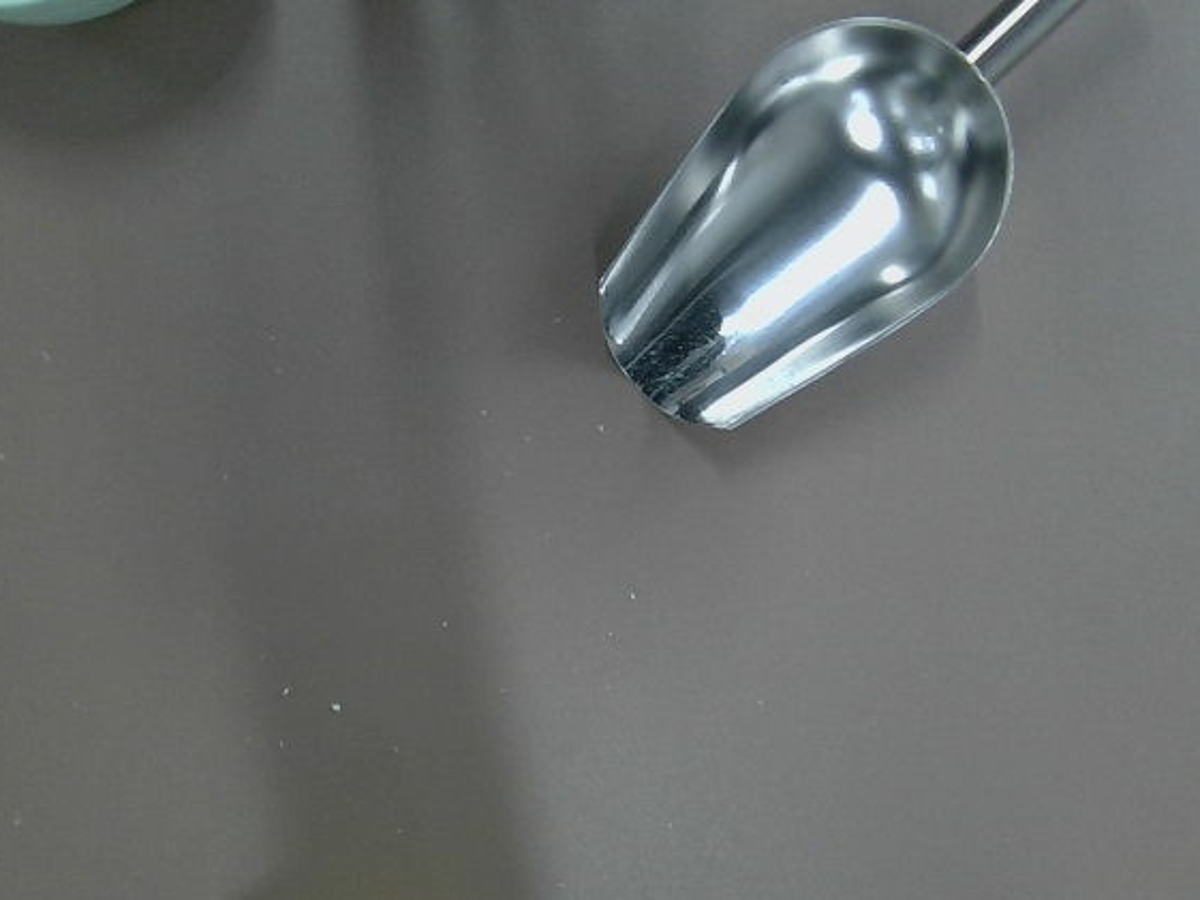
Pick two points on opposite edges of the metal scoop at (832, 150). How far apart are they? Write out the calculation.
Actual size: about 9.7 cm
Edges: (757, 75), (961, 279)
Size in pixels = sqrt((961 - 757)^2 + (279 - 75)^2) = 288 px
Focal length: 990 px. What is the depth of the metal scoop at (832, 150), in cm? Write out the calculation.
Depth = focal length * actual size / size in pixels = 990 * 9.7 / 288 = 33.3 cm
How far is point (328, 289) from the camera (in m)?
0.366
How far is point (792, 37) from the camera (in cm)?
36.1
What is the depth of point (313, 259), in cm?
36.6
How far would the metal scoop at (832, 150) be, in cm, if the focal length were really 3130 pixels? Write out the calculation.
Depth = focal length * actual size / size in pixels = 3130 * 9.7 / 288 = 105.4 cm
